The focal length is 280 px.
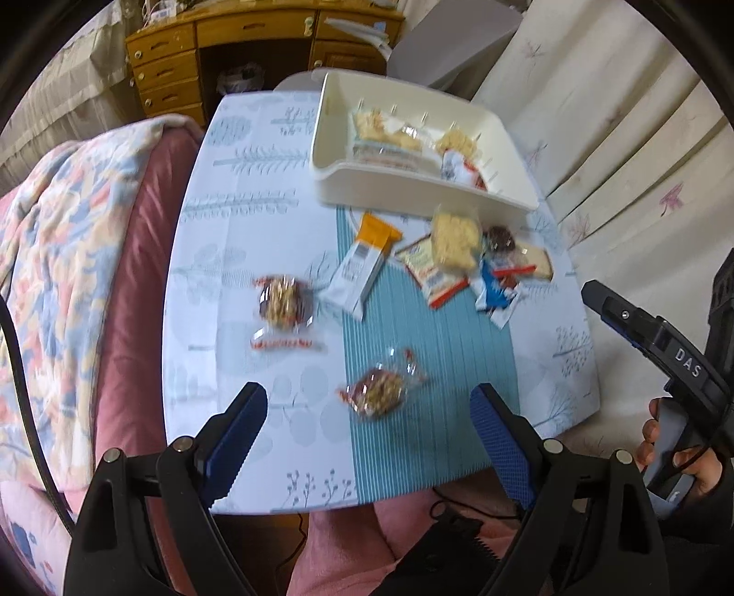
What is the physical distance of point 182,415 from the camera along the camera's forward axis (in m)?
0.24

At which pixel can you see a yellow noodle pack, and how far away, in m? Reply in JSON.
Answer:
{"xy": [453, 239], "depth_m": 0.323}

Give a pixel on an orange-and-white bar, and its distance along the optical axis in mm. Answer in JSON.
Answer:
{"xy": [362, 266], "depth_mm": 309}

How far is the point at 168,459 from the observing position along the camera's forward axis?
59mm

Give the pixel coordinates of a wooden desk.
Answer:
(257, 46)

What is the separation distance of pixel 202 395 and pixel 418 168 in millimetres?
384

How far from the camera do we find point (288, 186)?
0.34 metres

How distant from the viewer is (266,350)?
27.8cm

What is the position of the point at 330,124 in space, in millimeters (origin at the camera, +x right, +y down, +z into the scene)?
(-58, -308, 393)

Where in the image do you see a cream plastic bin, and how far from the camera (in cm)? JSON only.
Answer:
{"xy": [404, 183], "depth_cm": 29.5}

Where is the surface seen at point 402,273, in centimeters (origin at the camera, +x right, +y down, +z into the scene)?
(4.5, -4.5, 34.0)

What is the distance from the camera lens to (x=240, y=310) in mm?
284

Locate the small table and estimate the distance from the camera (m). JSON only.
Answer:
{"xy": [257, 229], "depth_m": 0.316}

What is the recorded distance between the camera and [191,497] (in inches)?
1.92

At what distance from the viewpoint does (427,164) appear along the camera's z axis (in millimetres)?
363

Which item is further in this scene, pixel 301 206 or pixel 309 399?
pixel 301 206

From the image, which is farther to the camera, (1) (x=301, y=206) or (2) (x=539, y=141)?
(2) (x=539, y=141)

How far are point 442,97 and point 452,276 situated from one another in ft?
1.09

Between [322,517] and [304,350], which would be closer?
[304,350]

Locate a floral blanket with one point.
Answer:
(69, 239)

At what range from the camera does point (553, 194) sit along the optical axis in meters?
0.45

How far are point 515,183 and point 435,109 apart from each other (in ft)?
0.65

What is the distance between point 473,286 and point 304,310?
210mm
